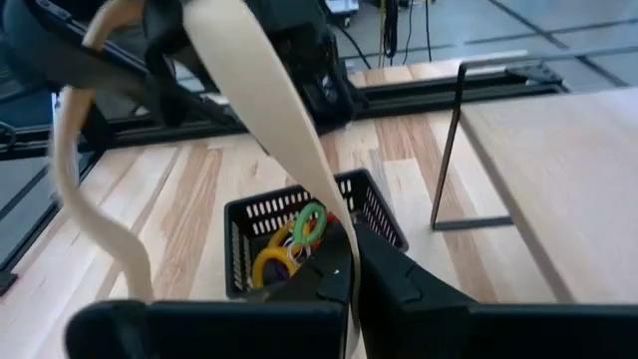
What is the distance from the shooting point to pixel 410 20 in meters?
2.906

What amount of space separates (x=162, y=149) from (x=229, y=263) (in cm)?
32.9

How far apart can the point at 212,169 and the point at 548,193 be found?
41.3cm

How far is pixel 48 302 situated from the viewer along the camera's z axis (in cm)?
33.9

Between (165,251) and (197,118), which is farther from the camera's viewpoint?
(197,118)

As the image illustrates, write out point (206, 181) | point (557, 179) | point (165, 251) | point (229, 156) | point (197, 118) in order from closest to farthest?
point (557, 179) → point (165, 251) → point (206, 181) → point (229, 156) → point (197, 118)

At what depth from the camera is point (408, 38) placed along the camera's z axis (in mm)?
2790

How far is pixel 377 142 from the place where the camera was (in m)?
0.474

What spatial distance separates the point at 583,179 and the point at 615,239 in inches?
1.67

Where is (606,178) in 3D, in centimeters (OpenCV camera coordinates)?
(16.0, -0.1, 17.8)

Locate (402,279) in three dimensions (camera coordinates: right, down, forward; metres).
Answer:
(0.017, 0.020, 0.066)

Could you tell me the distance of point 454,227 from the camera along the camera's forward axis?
343mm

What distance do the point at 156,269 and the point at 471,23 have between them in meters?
3.465

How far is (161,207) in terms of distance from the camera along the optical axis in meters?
0.427

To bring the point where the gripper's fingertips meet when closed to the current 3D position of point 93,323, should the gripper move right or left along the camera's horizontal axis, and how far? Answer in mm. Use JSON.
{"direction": "left", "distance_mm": 35}

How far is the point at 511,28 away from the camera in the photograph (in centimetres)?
281.0

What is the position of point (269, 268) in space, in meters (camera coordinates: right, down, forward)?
(-0.049, 0.087, 0.318)

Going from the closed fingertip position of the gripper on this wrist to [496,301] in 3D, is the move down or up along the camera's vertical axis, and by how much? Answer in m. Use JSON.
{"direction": "down", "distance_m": 0.087}

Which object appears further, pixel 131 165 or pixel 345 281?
pixel 131 165

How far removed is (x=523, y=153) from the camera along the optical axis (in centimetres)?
20.2

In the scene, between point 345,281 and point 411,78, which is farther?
point 411,78

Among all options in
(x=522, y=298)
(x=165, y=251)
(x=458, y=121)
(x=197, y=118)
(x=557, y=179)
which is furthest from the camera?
(x=197, y=118)

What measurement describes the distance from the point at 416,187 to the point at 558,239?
0.242m

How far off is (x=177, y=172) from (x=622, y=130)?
490 mm

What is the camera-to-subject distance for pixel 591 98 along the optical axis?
23.8 centimetres

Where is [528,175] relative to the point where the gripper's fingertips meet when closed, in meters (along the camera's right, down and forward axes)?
(0.112, -0.022, 0.078)

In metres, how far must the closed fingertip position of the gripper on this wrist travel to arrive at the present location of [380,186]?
0.303
